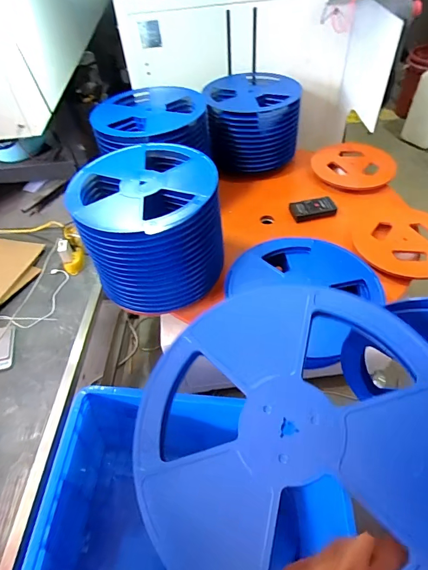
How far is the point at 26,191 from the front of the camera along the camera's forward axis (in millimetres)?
2142

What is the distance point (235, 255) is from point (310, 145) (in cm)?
88.2

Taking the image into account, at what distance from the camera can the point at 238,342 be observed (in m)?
0.42

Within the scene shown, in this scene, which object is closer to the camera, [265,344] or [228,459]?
[228,459]

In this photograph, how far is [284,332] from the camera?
0.42 meters

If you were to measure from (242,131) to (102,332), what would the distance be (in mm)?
946

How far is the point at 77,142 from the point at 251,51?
1042mm

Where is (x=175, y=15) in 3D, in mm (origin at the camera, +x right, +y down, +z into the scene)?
(-129, -910, 1239)

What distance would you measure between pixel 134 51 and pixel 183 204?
852 mm

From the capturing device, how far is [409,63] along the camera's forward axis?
2286mm

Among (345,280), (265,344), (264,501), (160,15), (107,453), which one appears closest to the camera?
(264,501)

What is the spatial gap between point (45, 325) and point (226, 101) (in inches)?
34.05

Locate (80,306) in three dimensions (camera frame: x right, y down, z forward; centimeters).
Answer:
(-37.7, 6.2, 103.9)

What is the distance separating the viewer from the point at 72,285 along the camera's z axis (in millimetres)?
1094

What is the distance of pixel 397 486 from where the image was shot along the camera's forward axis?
32.7 centimetres

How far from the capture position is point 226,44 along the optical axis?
1.36 meters

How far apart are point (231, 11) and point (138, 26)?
0.32 meters

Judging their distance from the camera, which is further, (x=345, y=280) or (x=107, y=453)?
(x=107, y=453)

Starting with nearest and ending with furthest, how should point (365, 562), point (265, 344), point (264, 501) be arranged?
1. point (365, 562)
2. point (264, 501)
3. point (265, 344)

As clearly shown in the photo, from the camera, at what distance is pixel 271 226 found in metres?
1.13

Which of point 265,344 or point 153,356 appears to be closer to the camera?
point 265,344

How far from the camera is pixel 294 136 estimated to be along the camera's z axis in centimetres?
121.3

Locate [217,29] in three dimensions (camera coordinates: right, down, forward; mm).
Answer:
(12, -903, 1298)
